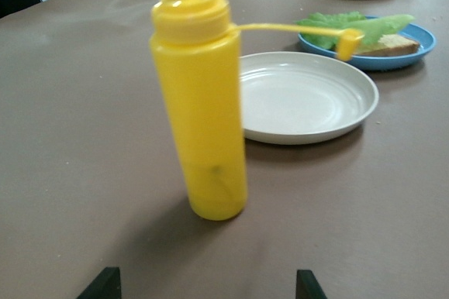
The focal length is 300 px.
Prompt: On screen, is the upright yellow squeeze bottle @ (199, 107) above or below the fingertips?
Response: Above.

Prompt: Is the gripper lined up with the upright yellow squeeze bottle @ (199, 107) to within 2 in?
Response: Nope.

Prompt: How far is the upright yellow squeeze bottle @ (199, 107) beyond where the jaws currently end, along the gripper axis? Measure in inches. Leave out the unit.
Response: 0.6

